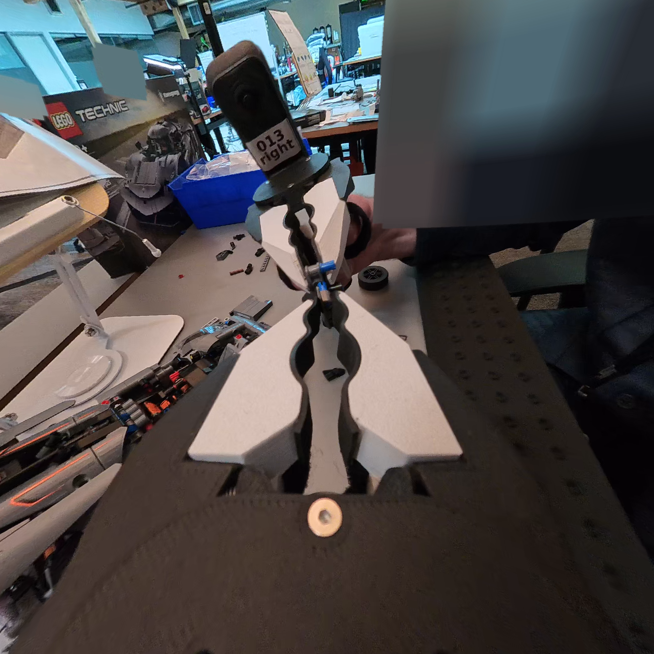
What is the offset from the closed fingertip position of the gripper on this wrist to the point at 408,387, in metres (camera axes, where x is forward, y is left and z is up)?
(-0.071, -0.024, -0.033)

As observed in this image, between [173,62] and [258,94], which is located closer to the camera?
[258,94]

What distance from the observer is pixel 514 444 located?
201 mm

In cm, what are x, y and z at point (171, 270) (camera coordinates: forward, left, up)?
(51.6, 29.3, 10.5)

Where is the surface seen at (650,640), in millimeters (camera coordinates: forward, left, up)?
(131, -155, -150)

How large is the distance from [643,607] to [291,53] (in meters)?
2.406

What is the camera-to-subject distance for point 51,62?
4.808 metres

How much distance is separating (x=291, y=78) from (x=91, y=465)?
643.7 cm

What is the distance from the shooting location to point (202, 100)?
107.84 inches

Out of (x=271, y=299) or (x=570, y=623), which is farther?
(x=271, y=299)

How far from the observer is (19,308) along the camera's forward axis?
6.766 ft

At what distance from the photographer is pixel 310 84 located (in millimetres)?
1842

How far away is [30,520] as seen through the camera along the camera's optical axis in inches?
6.44

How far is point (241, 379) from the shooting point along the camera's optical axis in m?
0.083

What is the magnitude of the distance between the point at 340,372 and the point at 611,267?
273mm

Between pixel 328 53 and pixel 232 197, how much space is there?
6245 mm

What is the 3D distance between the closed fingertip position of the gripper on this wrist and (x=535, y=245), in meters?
0.352

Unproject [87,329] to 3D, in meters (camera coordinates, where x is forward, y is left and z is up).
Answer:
(0.374, 0.326, -0.003)

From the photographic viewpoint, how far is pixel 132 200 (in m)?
0.508

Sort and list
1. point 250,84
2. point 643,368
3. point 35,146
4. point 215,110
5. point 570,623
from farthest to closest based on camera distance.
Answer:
point 215,110 → point 35,146 → point 643,368 → point 250,84 → point 570,623

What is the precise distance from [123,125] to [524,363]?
2.335 feet

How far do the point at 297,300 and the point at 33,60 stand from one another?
26.074ft

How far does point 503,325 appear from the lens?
280 millimetres

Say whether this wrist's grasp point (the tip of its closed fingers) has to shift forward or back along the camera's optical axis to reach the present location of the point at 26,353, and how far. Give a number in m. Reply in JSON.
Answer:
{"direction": "forward", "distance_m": 0.253}

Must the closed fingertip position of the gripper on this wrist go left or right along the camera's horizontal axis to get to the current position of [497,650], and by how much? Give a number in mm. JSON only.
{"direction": "right", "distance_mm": 22}

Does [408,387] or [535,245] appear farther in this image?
[535,245]

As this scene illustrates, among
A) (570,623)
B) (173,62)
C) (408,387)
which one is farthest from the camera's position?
(173,62)
